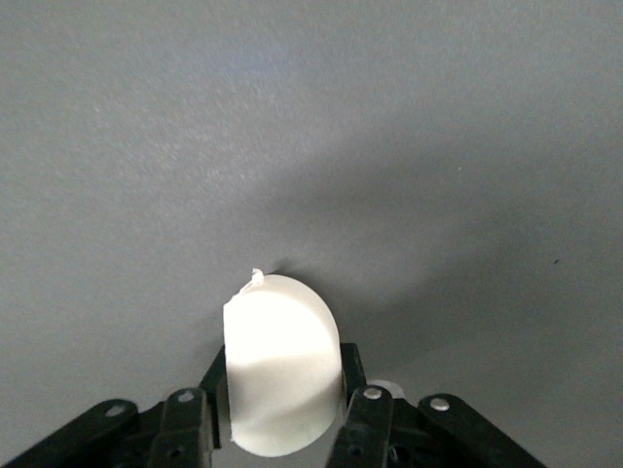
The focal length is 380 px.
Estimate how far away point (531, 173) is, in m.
0.155
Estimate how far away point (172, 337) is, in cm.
17.1
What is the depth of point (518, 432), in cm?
17.7
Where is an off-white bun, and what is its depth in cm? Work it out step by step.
Position in the image: (280, 362)
Edge pixels: (226, 366), (341, 356)
Apparent size = sqrt((341 - 226)**2 + (366 - 356)**2) = 115 px
Physical size ~ 4.2 cm
Distance from the camera = focal length * physical size / apparent size = 380 * 4.2 / 115 = 13.9 cm
